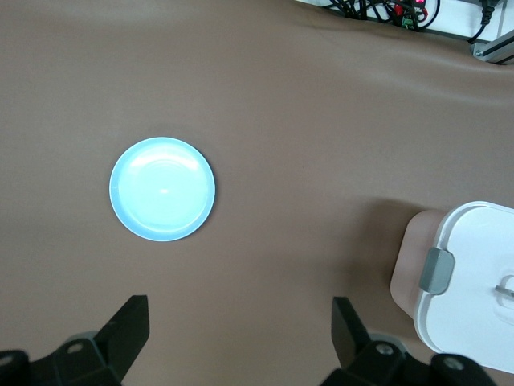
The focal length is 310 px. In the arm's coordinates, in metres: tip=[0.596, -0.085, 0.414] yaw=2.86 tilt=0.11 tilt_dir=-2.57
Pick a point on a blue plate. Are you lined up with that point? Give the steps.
Blue plate: pixel (161, 186)
Going straight down, the gripper lands at: (238, 229)
Error right in the image ≈ -0.136 m
Error up in the image ≈ 0.081 m
Image right, in the arm's axes = (cos(yaw), sin(yaw)) = (cos(2.86), sin(2.86)) = (-0.961, 0.278)
Image up, in the arm's axes = (-sin(yaw), cos(yaw)) = (-0.278, -0.961)
Move = error right × image right + error up × image up = -0.136 × (-0.961, 0.278) + 0.081 × (-0.278, -0.961) = (0.108, -0.116) m
New position = tip + move = (0.596, -0.085) + (0.108, -0.116) = (0.704, -0.201) m
Length of the move = √(0.108² + (-0.116)²) = 0.158 m
Lined up (within 0.02 m)? 0.158 ≥ 0.02, so no
